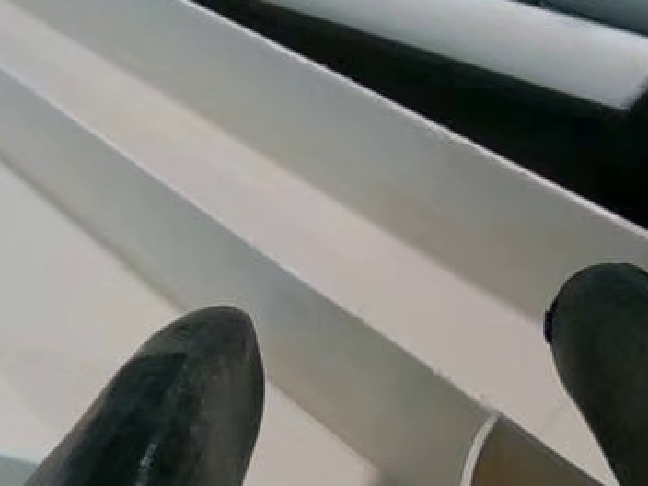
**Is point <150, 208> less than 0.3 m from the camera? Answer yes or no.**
Yes.

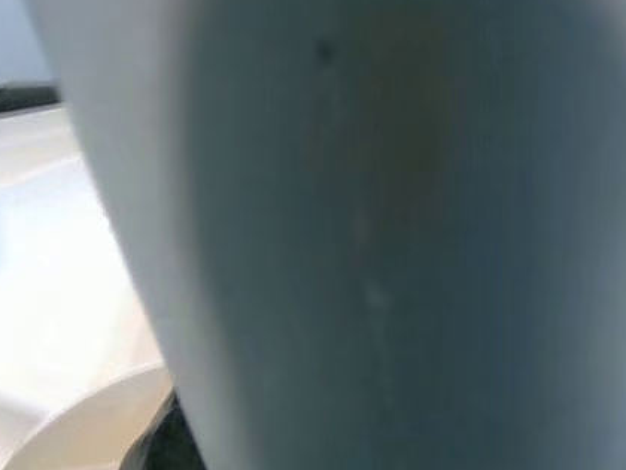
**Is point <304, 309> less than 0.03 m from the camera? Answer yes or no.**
No.

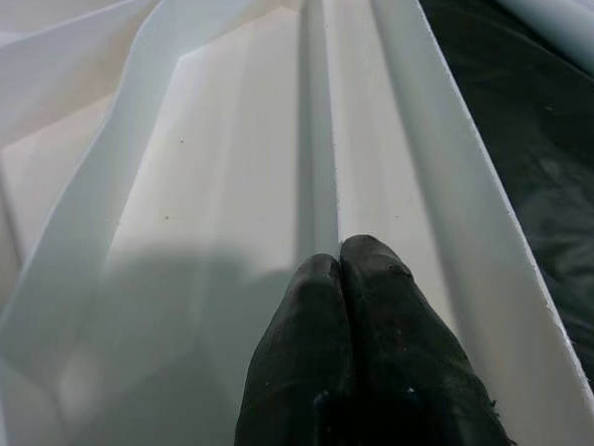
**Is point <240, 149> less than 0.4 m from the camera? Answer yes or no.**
Yes.

